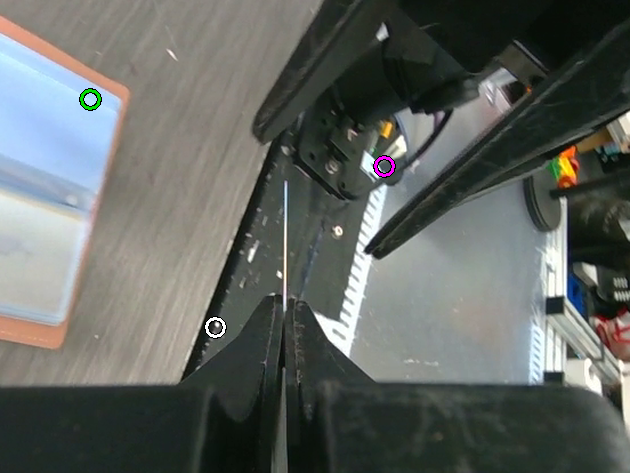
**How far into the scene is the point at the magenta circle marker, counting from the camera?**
about 49.4 cm

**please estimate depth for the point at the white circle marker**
about 31.6 cm

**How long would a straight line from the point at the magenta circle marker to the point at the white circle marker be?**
about 25.7 cm

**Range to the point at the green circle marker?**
about 27.4 cm

